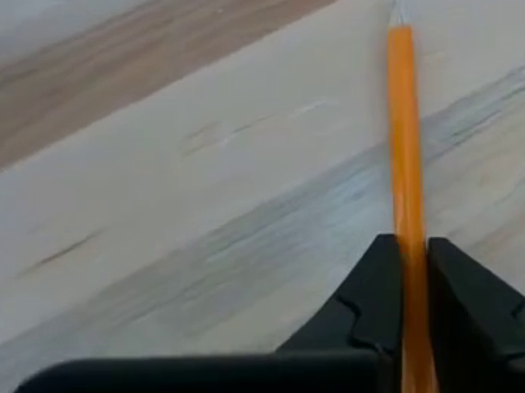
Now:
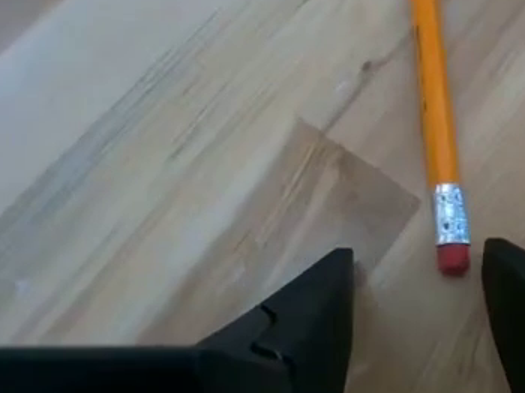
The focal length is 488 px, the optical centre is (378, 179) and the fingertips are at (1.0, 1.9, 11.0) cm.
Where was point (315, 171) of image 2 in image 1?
out of view
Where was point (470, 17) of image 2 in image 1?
out of view
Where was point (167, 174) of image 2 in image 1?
[522, 190]
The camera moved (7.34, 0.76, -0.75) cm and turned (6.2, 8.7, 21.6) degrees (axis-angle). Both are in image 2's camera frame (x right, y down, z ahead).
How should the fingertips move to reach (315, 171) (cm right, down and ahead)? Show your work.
In image 1: out of view, so can't triangulate
Depth by eye ≈ 12.3 cm
Right of the camera = (x - centre x) · depth / focal length = (315 - 378) · 12.3 / 488 = -1.6 cm
Down from the camera = (y - centre y) · depth / focal length = (171 - 179) · 12.3 / 488 = -0.2 cm
Offset = (right, down, depth) - fingertips = (-1.6, -0.2, 12.3) - (1.0, 1.9, 11.0) = (-2.6, -2.1, 1.3) cm
Between the fingers? no
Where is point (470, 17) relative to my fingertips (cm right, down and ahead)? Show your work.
In image 1: out of view, so can't triangulate
Depth by eye ≈ 13.7 cm
Right of the camera = (x - centre x) · depth / focal length = (470 - 378) · 13.7 / 488 = 2.6 cm
Down from the camera = (y - centre y) · depth / focal length = (17 - 179) · 13.7 / 488 = -4.5 cm
Offset = (right, down, depth) - fingertips = (2.6, -4.5, 13.7) - (1.0, 1.9, 11.0) = (1.6, -6.4, 2.7) cm
Between the fingers? no
